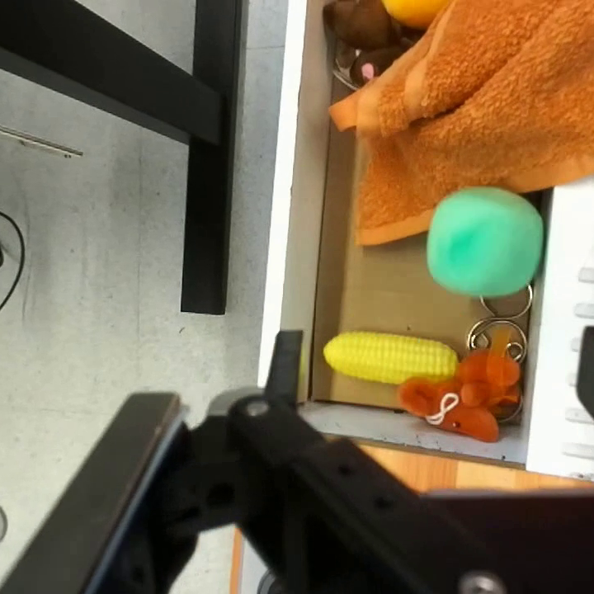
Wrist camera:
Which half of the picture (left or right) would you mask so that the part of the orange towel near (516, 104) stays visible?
left
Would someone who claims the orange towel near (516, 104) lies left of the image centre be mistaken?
yes
